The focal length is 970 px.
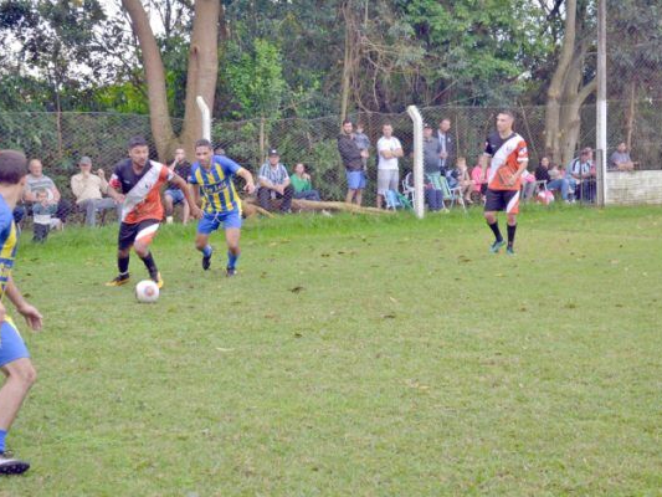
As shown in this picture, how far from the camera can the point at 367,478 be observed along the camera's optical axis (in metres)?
4.74

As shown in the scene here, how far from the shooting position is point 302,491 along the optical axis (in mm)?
4604

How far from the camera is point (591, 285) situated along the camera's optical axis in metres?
10.4

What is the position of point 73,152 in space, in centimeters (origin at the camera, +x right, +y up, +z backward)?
(-447, 168, -1687)

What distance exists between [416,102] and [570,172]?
4694 mm

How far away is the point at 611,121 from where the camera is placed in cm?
2174

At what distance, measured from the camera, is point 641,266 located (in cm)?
1170

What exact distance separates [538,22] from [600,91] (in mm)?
4948

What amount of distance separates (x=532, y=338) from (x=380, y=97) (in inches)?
658

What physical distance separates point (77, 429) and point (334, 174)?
1378cm

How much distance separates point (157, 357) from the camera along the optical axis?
7.32 metres

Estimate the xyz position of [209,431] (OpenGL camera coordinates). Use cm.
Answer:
(-69, -104, -549)

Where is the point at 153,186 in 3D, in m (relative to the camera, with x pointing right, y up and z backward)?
(-2.00, 0.69, -10.92)

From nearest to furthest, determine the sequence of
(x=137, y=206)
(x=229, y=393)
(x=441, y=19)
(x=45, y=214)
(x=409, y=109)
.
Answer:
(x=229, y=393) → (x=137, y=206) → (x=45, y=214) → (x=409, y=109) → (x=441, y=19)

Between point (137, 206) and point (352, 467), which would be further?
point (137, 206)

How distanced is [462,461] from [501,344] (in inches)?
105

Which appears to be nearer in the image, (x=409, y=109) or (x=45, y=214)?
(x=45, y=214)

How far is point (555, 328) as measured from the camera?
8070 millimetres

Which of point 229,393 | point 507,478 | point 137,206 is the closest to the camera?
point 507,478

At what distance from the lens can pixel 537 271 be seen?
454 inches

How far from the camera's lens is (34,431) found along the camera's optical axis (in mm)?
5583

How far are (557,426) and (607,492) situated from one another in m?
0.94

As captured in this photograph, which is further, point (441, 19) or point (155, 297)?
point (441, 19)
